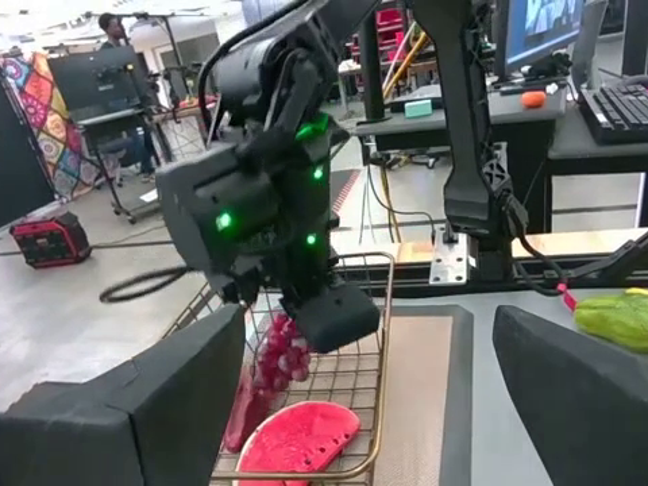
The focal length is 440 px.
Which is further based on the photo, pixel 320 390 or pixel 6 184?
pixel 6 184

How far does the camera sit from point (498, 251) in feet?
1.887

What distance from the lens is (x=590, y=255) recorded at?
58.4 cm

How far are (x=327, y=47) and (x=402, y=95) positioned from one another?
3.244ft

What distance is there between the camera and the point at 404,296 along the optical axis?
2.003 ft

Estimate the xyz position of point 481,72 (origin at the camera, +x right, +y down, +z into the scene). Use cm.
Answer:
(16.8, -18.2, 46.3)

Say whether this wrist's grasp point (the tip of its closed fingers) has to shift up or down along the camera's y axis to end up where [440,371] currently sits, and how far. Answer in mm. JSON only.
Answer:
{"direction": "down", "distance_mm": 120}

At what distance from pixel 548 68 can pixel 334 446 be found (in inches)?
45.04

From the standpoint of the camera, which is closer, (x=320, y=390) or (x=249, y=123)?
(x=249, y=123)

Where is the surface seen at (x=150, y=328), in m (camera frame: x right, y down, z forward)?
(-0.983, 0.487, 2.482)

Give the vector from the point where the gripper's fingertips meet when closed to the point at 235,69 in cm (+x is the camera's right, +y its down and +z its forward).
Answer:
(-6.9, -13.2, 17.4)

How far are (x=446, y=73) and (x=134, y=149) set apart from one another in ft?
14.147

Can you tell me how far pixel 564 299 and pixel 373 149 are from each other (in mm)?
677

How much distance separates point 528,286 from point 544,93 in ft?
1.737

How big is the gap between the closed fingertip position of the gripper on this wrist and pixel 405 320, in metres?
0.467

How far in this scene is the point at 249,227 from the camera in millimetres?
295

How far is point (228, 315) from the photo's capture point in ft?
0.324

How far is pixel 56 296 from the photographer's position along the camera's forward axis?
10.195 ft

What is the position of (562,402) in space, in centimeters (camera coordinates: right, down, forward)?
(4.4, 3.0, 7.9)

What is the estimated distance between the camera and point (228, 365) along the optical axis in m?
0.094

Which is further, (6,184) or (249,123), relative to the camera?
(6,184)

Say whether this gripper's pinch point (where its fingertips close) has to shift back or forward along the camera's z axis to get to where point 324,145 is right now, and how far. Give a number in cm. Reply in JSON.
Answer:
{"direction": "forward", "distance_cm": 20.4}

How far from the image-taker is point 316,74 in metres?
0.293

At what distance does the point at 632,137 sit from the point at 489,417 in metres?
0.702

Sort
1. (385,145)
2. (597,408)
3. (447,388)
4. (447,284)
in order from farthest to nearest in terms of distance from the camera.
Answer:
1. (385,145)
2. (447,284)
3. (447,388)
4. (597,408)

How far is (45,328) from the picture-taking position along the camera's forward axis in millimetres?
2740

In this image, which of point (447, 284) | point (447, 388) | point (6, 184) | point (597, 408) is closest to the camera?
point (597, 408)
